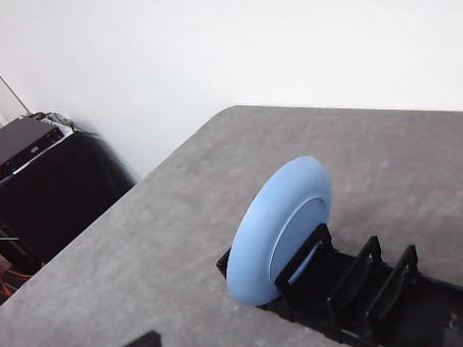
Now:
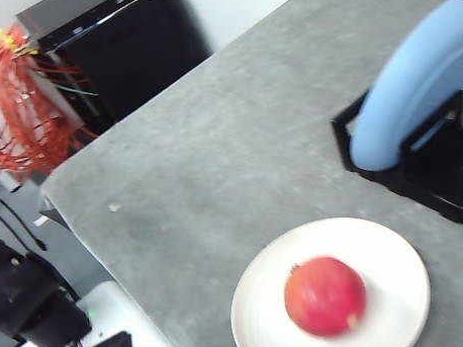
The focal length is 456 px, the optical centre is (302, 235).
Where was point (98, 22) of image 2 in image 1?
[13, 173]
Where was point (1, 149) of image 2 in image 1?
out of view
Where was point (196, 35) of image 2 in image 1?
[114, 168]
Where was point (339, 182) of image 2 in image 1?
[237, 315]
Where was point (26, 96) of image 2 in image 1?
out of view
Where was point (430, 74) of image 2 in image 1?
[281, 226]
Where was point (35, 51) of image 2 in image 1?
out of view
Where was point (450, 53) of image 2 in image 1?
[296, 206]
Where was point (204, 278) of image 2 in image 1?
out of view
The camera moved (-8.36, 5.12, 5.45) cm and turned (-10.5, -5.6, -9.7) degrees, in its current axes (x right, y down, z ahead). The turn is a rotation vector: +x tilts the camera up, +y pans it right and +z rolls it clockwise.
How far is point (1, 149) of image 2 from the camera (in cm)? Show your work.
Same point in image 1: out of view, so can't triangulate
Depth by eye ≈ 188.9 cm
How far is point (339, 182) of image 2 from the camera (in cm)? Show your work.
Same point in image 1: (237, 315)
Lens distortion: small
Without the rotation = (237, 315) rotated by (10.5, 5.6, 9.7) degrees = (277, 223)
Parallax in x = 277 − 339 = -62 px
Pixels from centre = 277 − 302 = -25 px
Depth = (focal length × move right − pixels from centre × move ahead) / parallax = (456 × (-8.36) − (-25) × 5.45) / (-62) = (-3812.16 − (-136.25)) / (-62) = -3675.91 / (-62) = 59.3 cm
